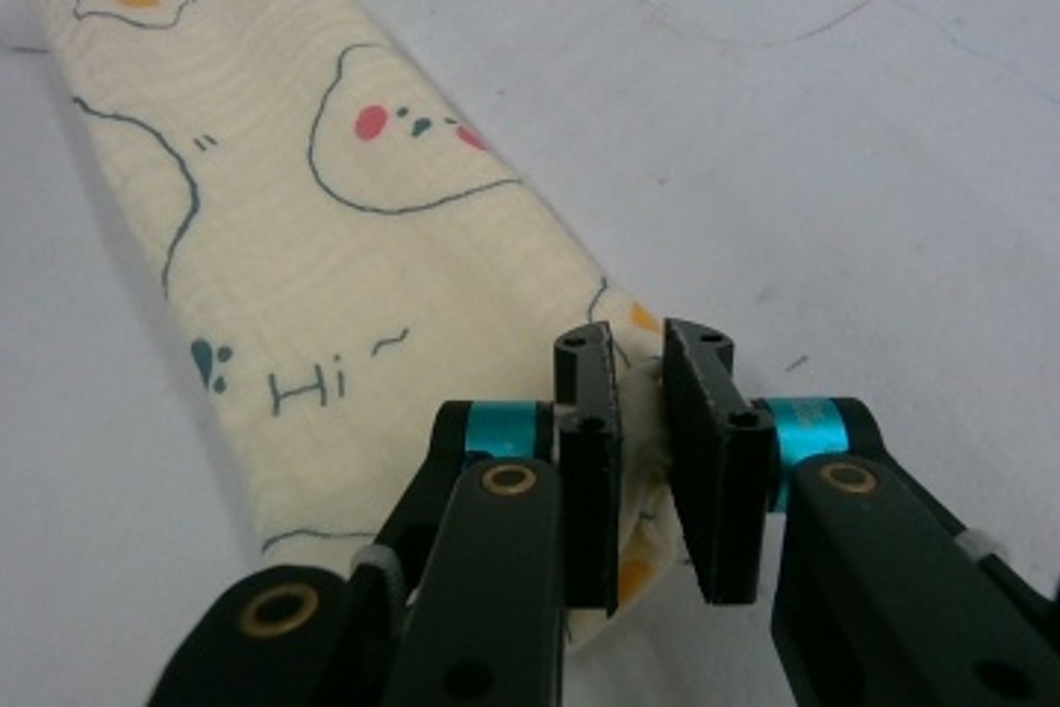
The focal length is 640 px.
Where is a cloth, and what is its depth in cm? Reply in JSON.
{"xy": [375, 275], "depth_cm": 12.3}
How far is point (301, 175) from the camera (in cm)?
14.2
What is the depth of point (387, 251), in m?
0.13
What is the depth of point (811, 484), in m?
0.07
